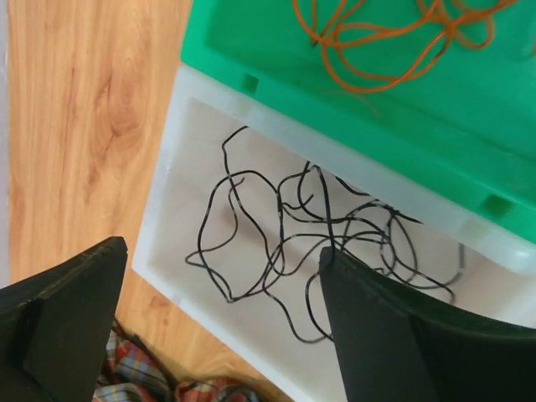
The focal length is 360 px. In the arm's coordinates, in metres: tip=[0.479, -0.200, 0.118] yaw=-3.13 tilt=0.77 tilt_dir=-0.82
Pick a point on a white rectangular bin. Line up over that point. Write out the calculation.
White rectangular bin: pixel (526, 301)
Where the gripper would land: (303, 197)
Gap right in the image ≈ 0.107 m
Gap up in the image ≈ -0.012 m
Image right, in the arm's axes = (cos(yaw), sin(yaw)) = (cos(-3.13), sin(-3.13)) = (-1.000, -0.012)
Image up, in the arm's axes = (-sin(yaw), cos(yaw)) = (0.012, -1.000)
Move = gap right × image right + gap up × image up = 0.107 × (-1.000, -0.012) + (-0.012) × (0.012, -1.000) = (-0.107, 0.011) m
New position = tip + move = (0.479, -0.200) + (-0.107, 0.011) = (0.372, -0.189) m
Distance to move = √((-0.107)² + 0.011²) = 0.108 m
Lined up to begin with (within 0.02 m)? 0.108 ≥ 0.02, so no
